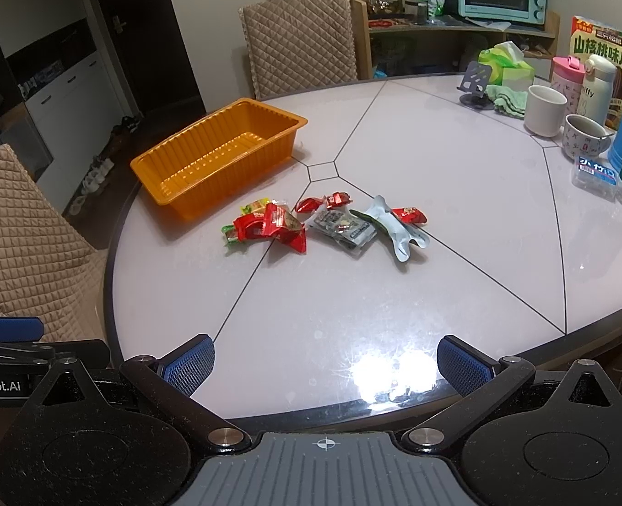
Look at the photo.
How much distance separates the camera from the patterned cup at [585, 136] in cm? Return JSON.
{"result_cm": 42.1}

Give the depth of point [95, 241] relative to the camera. Report lengths in cm. Return JSON.
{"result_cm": 178.0}

What's the range from the camera to the grey printed packet at [343, 228] in cm? Return JSON.
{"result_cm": 42.2}

Depth order question: does the white mug at [546, 111] come after point [577, 341] going away from the camera? Return JSON.
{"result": true}

I want the one farther from the camera, the empty orange plastic tray at [221, 150] or point [123, 81]. Return JSON.
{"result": "point [123, 81]"}

what's the real distance the empty orange plastic tray at [221, 150] to the patterned cup at [585, 136]
Report lengths in cm. Return JSON.
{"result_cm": 68.8}

